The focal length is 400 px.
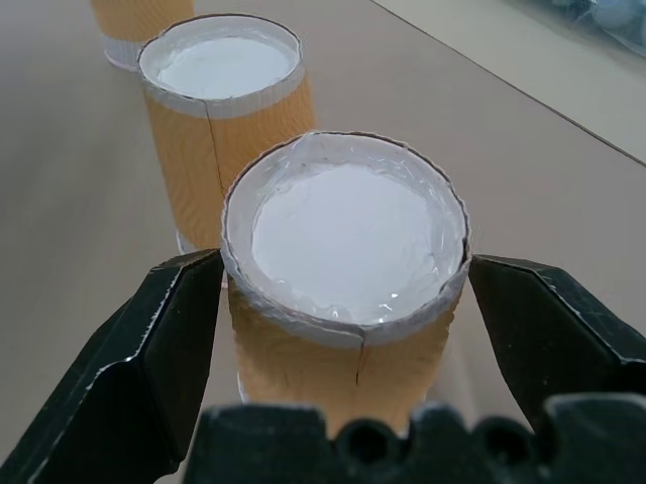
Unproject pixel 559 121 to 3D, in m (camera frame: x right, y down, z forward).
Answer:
(0.146, -0.072, 0.240)

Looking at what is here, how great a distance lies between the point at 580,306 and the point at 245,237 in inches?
2.52

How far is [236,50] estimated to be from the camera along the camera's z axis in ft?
0.434

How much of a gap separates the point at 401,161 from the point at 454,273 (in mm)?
39

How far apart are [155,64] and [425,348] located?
0.115 metres

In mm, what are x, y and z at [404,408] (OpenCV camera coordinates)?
(20, 40, 93)

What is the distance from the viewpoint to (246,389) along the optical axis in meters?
0.105

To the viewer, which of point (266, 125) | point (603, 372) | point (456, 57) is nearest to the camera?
point (603, 372)

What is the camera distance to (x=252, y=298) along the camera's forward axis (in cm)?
7.9

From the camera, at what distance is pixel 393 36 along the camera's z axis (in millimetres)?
310

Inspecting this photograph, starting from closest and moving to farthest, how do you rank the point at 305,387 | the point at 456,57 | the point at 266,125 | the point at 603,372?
the point at 603,372
the point at 305,387
the point at 266,125
the point at 456,57

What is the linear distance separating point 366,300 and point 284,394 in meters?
0.031

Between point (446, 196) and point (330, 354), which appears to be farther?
point (446, 196)

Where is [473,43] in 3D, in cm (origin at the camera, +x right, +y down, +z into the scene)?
(12.0, -15.0, 30.5)

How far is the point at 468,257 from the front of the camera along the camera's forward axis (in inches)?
3.33

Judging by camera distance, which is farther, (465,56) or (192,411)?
(465,56)

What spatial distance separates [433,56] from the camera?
0.952ft

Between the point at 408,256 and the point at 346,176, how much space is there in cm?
3.1

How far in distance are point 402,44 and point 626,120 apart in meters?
0.157

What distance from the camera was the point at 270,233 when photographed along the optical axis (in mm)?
88

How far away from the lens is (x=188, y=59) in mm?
128

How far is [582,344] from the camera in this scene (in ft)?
0.206

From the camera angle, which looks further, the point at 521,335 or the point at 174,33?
the point at 174,33
